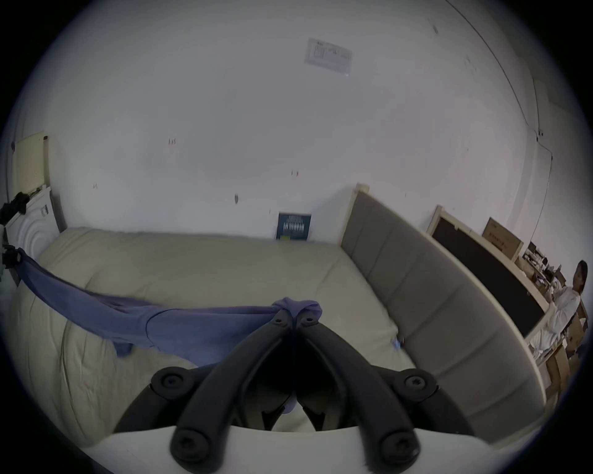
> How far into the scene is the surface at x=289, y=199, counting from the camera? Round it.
approximately 87 cm
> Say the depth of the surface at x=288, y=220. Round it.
approximately 93 cm
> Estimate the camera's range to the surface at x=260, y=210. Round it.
approximately 88 cm
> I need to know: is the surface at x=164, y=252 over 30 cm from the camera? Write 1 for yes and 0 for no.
1
